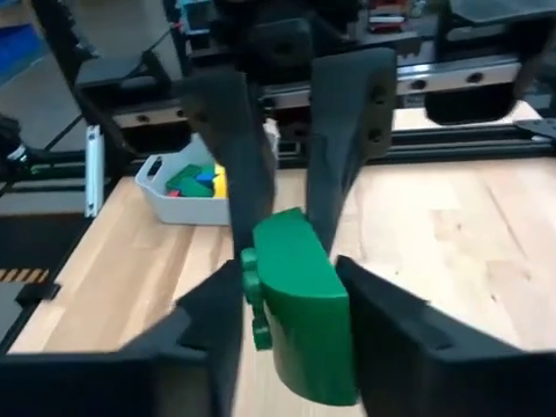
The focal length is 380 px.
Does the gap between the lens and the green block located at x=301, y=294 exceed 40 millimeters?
Yes.
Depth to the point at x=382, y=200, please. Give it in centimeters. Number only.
56.5
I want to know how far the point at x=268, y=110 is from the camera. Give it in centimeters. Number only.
16.9
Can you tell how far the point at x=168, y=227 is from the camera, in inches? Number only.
22.4
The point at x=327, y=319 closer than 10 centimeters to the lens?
Yes.
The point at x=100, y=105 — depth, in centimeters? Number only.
16.7
